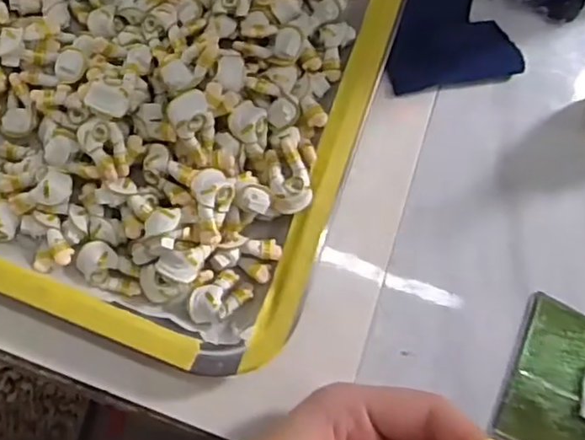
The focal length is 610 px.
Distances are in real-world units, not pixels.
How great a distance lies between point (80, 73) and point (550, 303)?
0.248 meters

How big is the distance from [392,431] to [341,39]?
180mm

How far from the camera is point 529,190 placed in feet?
1.093

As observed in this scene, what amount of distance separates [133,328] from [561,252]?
0.692ft

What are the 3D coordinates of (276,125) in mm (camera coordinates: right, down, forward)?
(-10, -46, 293)

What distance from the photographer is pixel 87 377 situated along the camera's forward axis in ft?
0.923

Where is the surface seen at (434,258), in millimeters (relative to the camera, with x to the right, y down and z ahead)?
(66, 17, 318)

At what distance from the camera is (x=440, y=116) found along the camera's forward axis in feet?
1.091

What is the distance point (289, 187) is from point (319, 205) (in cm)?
1.9

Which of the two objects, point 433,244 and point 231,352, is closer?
point 231,352

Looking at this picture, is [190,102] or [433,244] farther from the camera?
[433,244]

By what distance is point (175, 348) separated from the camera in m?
0.270

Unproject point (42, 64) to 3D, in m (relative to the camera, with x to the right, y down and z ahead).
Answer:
(-0.120, -0.074, 0.271)

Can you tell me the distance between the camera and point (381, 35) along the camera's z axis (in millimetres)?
312

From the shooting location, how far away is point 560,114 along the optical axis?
0.341 m

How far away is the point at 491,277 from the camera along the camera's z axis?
321mm

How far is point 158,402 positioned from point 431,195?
0.168 m

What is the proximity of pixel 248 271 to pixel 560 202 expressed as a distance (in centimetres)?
16.1

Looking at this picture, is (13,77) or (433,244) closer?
(13,77)

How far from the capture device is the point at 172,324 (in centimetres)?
27.5

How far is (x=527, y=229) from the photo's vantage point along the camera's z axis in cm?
32.9
